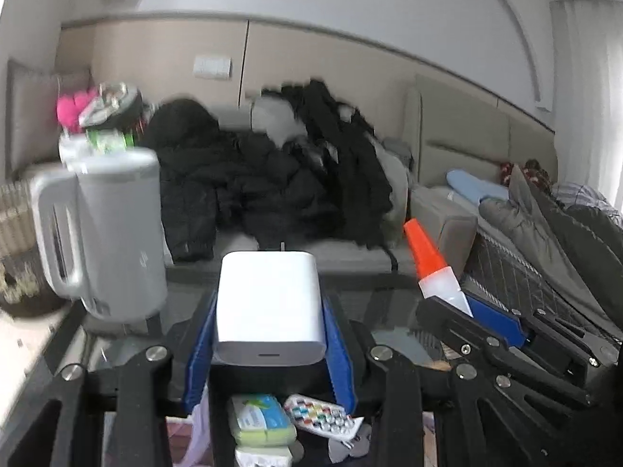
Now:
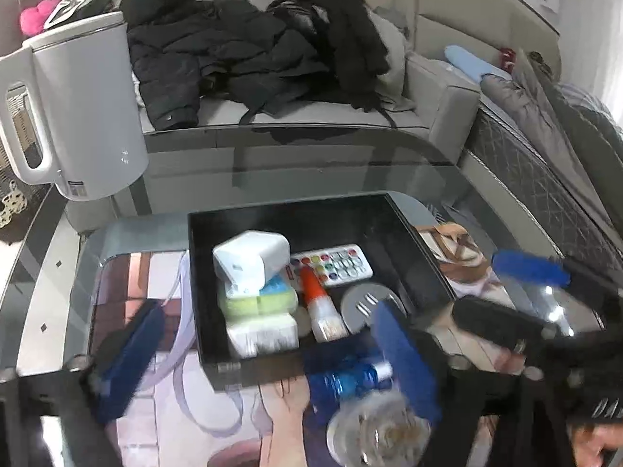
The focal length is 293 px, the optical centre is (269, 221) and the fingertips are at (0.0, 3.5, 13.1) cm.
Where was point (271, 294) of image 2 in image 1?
[275, 429]
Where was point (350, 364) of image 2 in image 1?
out of view
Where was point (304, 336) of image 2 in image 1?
[297, 462]
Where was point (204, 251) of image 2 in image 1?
[222, 391]
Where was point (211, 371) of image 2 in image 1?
out of view
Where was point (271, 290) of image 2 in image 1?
[276, 426]
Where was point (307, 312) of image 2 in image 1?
[302, 444]
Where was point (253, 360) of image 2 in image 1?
out of view
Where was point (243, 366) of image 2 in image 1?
out of view
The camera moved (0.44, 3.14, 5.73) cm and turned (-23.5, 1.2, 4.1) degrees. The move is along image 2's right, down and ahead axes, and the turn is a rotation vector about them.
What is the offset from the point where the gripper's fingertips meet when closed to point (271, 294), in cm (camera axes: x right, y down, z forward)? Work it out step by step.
Same point in image 1: (275, 429)
Lens distortion: too large to triangulate
Depth: about 19.2 cm
Right of the camera = (x - centre x) * depth / focal length = (271 - 269) * 19.2 / 293 = 0.1 cm
Down from the camera = (y - centre y) * depth / focal length = (294 - 221) * 19.2 / 293 = 4.8 cm
From the fingertips = (right, down, depth) - fingertips = (0.1, 4.8, 19.2) - (0.0, 3.5, 13.1) = (0.1, 1.3, 6.1) cm
Between the fingers? no
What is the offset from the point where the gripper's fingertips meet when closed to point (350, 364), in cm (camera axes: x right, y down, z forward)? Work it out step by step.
Same point in image 1: out of view, so can't triangulate
Depth: about 19.8 cm
Right of the camera: about 6.1 cm
Down from the camera: about 10.9 cm
From the fingertips = (right, down, depth) - fingertips = (6.1, 10.9, 19.8) - (0.0, 3.5, 13.1) = (6.1, 7.4, 6.7) cm
Between the fingers? no
